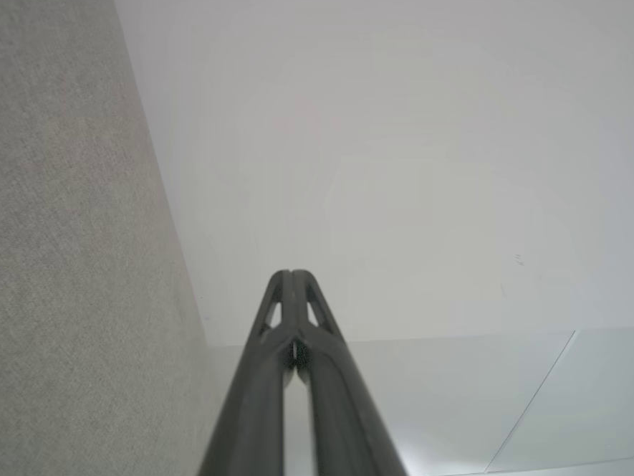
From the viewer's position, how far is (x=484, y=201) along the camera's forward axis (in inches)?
23.78

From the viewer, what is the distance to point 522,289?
731 mm

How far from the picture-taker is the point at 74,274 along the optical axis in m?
0.219

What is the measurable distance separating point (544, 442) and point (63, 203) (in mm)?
1525

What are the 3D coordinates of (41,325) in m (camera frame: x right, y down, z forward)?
(-0.158, 0.050, 0.190)

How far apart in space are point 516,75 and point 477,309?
478mm

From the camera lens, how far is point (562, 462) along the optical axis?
51.81 inches

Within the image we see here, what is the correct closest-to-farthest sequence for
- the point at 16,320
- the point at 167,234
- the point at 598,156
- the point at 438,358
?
the point at 16,320 < the point at 167,234 < the point at 598,156 < the point at 438,358

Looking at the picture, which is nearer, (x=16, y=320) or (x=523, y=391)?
(x=16, y=320)

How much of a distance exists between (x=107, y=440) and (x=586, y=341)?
1015mm

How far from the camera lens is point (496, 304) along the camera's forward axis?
2.492 feet

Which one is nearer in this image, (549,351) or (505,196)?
(505,196)

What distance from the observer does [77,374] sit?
0.222m

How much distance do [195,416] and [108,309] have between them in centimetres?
29.0

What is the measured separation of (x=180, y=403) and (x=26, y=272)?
0.987 ft

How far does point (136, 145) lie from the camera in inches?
12.95

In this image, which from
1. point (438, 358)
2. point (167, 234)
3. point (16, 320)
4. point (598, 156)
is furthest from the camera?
point (438, 358)

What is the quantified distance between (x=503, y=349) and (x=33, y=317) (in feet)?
3.099

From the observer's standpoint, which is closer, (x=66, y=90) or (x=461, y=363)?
(x=66, y=90)

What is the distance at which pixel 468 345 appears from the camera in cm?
86.1

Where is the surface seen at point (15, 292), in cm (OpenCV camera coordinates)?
(-15.7, 2.8, 17.1)

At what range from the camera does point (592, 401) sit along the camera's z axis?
105.1 centimetres

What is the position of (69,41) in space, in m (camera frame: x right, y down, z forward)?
(-0.173, -0.138, 0.227)
